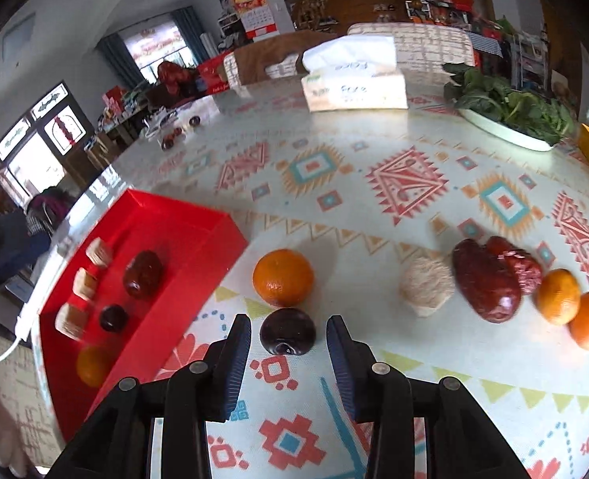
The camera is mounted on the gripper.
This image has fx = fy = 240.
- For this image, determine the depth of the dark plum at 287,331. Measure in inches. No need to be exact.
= 4
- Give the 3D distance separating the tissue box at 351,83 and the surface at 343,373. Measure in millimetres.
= 320
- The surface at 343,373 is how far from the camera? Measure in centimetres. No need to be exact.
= 8
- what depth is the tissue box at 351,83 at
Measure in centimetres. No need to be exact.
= 27
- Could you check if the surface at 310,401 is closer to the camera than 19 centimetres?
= Yes.
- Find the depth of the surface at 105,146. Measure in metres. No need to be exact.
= 3.04
